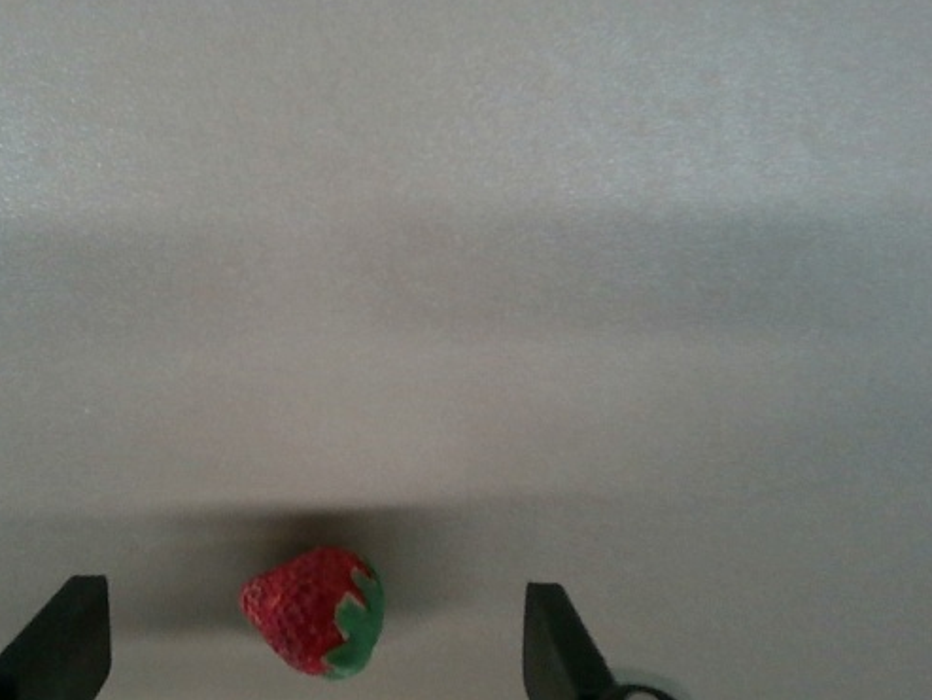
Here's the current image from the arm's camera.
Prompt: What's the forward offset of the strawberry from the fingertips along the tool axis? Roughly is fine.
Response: Roughly 8 mm.

